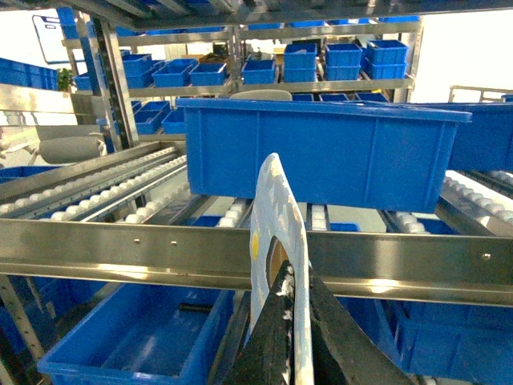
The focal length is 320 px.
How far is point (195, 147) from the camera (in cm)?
58.9
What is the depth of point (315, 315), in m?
0.076
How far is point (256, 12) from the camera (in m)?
1.118
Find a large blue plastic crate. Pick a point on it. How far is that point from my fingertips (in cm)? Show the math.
Where the fingertips would meet: at (292, 272), depth ≈ 10.0 cm
Large blue plastic crate: at (377, 172), depth ≈ 55.1 cm
Ahead = object depth − fingertip depth = 55.1 − 10.0 = 45.1 cm
Right of the fingertips ≈ 18.4 cm
Down from the fingertips ≈ -6.9 cm
Distance = √(ahead² + right² + down²) = √(45.1² + 18.4² + (-6.9)²) = 49.2 cm
